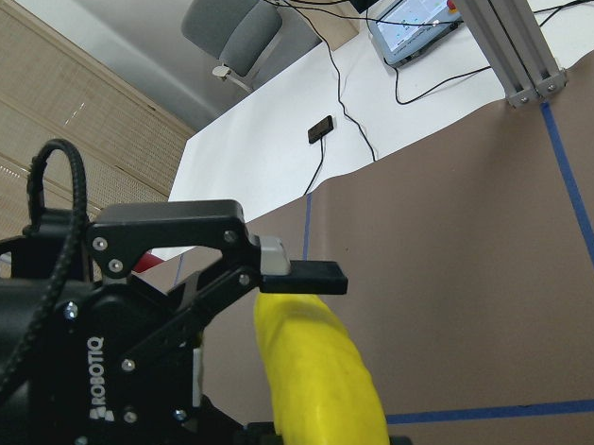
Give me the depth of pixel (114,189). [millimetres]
It's roughly 2101 mm from the lens.
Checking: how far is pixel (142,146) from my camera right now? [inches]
Roughly 91 in from the viewpoint.
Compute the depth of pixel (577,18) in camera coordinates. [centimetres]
Its depth is about 72 cm.
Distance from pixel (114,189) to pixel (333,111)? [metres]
roughly 1.41 m
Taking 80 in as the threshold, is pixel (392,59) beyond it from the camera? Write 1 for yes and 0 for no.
0
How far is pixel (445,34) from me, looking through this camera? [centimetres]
92 cm or so.
